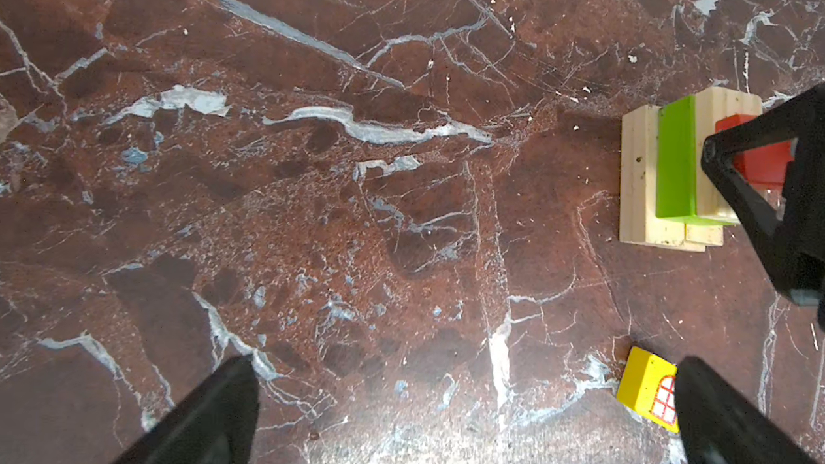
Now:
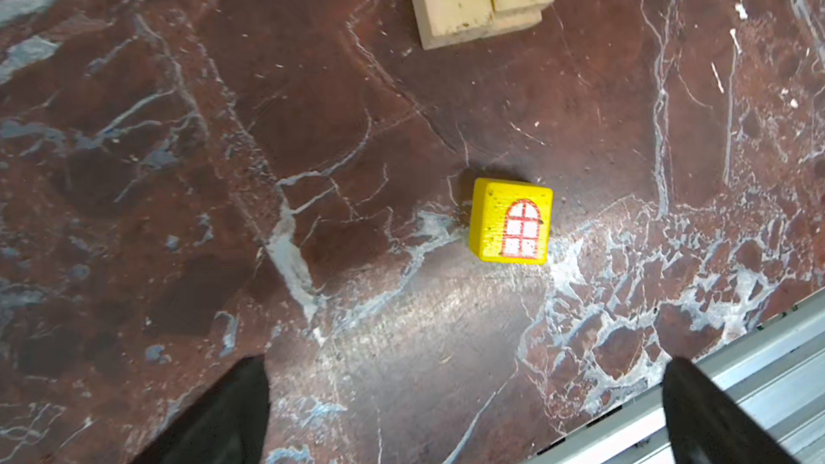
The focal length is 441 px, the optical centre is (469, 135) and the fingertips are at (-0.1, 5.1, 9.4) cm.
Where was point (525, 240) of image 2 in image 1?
[668, 408]
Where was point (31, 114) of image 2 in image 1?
[392, 199]
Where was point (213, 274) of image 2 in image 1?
[452, 344]
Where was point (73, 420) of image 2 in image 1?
[338, 414]
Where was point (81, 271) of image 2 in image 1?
[381, 309]
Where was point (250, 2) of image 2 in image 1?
[527, 175]
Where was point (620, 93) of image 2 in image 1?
[742, 321]
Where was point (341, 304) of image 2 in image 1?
[522, 403]
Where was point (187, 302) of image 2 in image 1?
[431, 358]
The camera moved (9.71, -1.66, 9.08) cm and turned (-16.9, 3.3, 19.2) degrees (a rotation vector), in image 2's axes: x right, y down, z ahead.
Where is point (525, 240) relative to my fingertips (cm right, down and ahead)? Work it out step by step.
Match in image 1: (668, 408)
Lens distortion: small
Without the rotation = (668, 408) rotated by (16.9, -3.3, -19.2) degrees = (669, 186)
Shift in x = 669 - 525 = 144 px
Pixels from centre = 669 - 469 = 200 px
Depth = (focal length * move right - pixels from centre * move ahead) / shift = (441 * 9.71 - 200 * 9.08) / 144 = (4282.11 - 1816) / 144 = 2466.11 / 144 = 17.1 cm
Right of the camera: about 2.2 cm
Down from the camera: about 3.8 cm
Offset = (right, down, depth) - fingertips = (2.2, 3.8, 17.1) - (-0.1, 5.1, 9.4) = (2.3, -1.3, 7.7) cm
Between the fingers? no
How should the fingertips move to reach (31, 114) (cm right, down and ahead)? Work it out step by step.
Match in image 1: (392, 199)
Lens distortion: small
Without the rotation = (392, 199) rotated by (16.9, -3.3, -19.2) degrees = (370, 97)
Shift in x = 370 - 31 = 339 px
Pixels from centre = 370 - 469 = -99 px
Depth = (focal length * move right - pixels from centre * move ahead) / shift = (441 * 9.71 - (-99) * 9.08) / 339 = (4282.11 - (-898.92)) / 339 = 5181.03 / 339 = 15.3 cm
Right of the camera = (x - centre x) * depth / focal length = (31 - 469) * 15.3 / 441 = -15.2 cm
Down from the camera = (y - centre y) * depth / focal length = (114 - 135) * 15.3 / 441 = -0.7 cm
Offset = (right, down, depth) - fingertips = (-15.2, -0.7, 15.3) - (-0.1, 5.1, 9.4) = (-15.1, -5.8, 5.9) cm
Between the fingers? no
